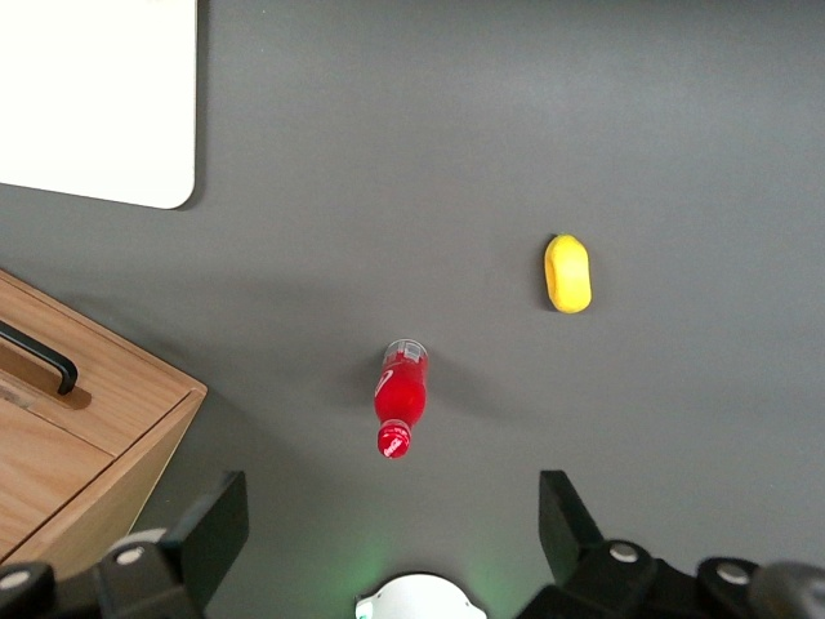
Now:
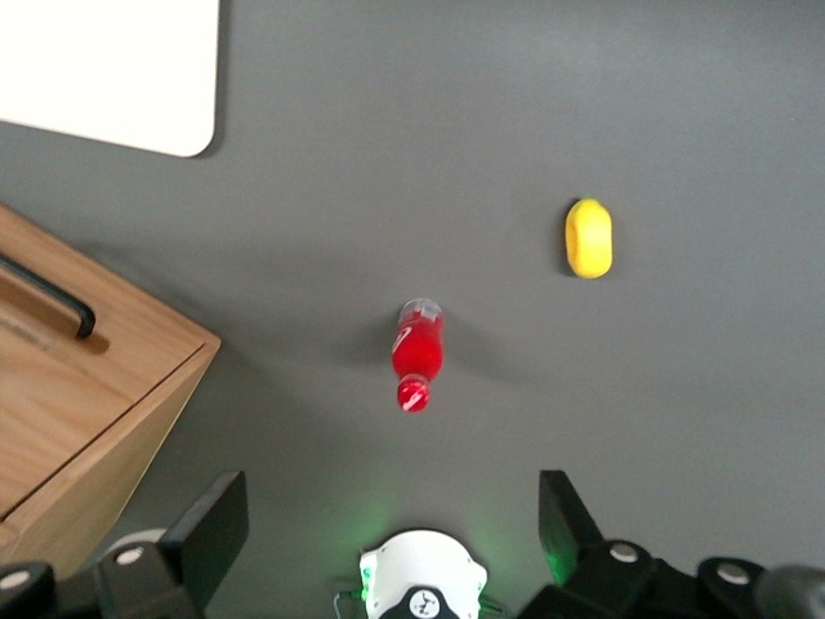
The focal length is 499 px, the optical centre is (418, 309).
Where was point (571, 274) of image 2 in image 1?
[552, 308]
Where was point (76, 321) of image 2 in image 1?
[58, 377]
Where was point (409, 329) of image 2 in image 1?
[391, 372]
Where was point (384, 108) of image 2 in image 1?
[360, 155]
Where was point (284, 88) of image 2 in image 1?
[261, 140]
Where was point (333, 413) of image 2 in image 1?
[322, 456]
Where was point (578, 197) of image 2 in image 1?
[554, 234]
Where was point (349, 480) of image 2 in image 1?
[342, 524]
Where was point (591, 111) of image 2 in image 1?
[562, 150]
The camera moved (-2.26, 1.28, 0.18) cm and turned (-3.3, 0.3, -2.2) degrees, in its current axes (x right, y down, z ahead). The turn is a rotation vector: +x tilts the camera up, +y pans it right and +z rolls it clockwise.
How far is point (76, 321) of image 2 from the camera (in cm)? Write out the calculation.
Same point in image 1: (58, 377)
Lens distortion: small
Without the rotation = (58, 377) rotated by (3.3, -0.3, 2.2) degrees = (54, 334)
Disparity in x = 54 − 76 = -22 px
Pixels from centre = 54 − 418 = -364 px
Depth = (focal length × move right − pixels from centre × move ahead) / disparity = (499 × (-2.26) − (-364) × 0.18) / (-22) = (-1127.74 − (-65.52)) / (-22) = -1062.22 / (-22) = 48.3 cm
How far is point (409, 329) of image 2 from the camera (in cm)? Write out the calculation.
Same point in image 1: (391, 372)
Lens distortion: small
Without the rotation = (391, 372) rotated by (3.3, -0.3, 2.2) degrees = (387, 342)
Disparity in x = 387 − 409 = -22 px
Pixels from centre = 387 − 418 = -31 px
Depth = (focal length × move right − pixels from centre × move ahead) / disparity = (499 × (-2.26) − (-31) × 0.18) / (-22) = (-1127.74 − (-5.58)) / (-22) = -1122.16 / (-22) = 51.0 cm
